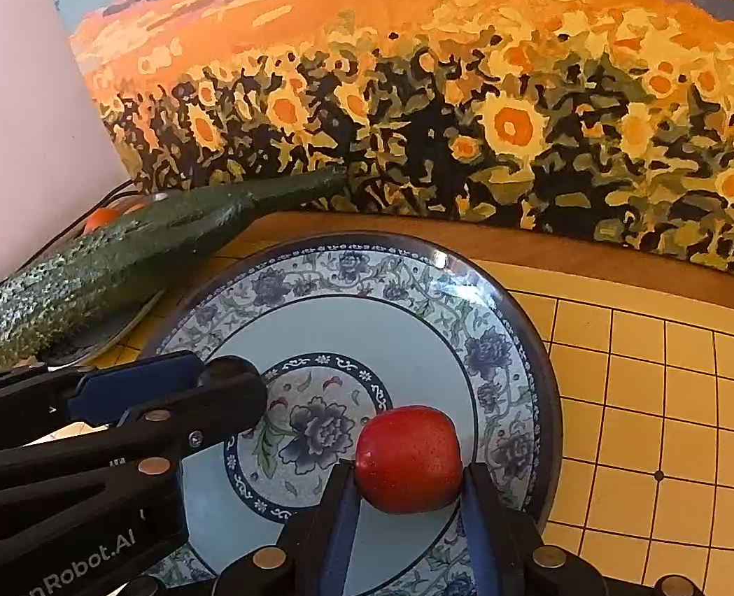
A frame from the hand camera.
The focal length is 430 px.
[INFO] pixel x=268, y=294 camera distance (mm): 192
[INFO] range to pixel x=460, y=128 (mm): 174
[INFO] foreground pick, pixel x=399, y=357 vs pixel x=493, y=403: pixel x=493, y=403
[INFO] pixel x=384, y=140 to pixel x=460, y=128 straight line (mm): 38
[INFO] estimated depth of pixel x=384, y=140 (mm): 195
